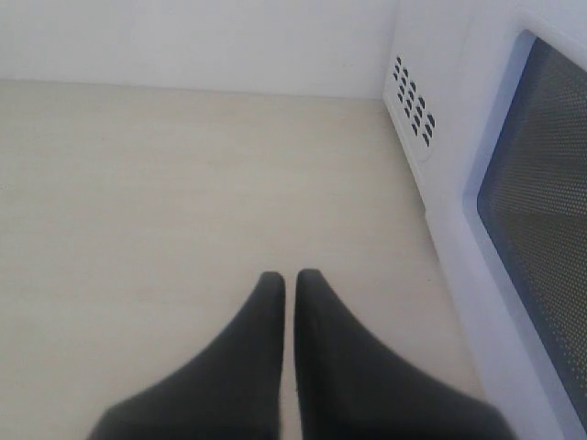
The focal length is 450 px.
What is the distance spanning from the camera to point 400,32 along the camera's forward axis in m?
0.576

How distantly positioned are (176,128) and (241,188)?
15.5cm

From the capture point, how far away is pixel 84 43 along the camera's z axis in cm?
62.1

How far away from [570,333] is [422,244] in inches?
7.64

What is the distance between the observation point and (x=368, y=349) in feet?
0.254

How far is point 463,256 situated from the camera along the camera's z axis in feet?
1.109

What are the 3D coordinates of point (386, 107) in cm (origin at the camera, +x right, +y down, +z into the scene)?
(13.7, -13.3, 65.5)

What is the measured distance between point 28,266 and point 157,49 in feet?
1.203

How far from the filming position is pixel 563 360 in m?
0.226

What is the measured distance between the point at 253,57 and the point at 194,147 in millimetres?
175

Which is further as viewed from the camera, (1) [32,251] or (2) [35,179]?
(2) [35,179]

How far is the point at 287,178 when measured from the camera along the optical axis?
493 mm

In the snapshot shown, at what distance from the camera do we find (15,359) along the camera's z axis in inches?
11.79

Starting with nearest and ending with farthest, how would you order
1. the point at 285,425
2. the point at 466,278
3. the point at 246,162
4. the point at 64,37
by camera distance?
the point at 285,425, the point at 466,278, the point at 246,162, the point at 64,37

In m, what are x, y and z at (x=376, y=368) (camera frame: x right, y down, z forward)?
(0.013, 0.026, 0.070)

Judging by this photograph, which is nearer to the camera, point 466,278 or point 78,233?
point 466,278

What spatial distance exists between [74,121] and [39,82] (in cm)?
14.5

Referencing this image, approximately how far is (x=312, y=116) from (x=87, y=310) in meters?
0.389

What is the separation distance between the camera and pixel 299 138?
0.567 meters

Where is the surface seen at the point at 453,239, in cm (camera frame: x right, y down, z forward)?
(12.9, 3.2, 36.1)

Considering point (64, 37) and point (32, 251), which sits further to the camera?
point (64, 37)

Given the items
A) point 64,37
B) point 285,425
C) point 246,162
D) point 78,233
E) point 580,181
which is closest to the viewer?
point 580,181

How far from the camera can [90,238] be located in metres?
0.397
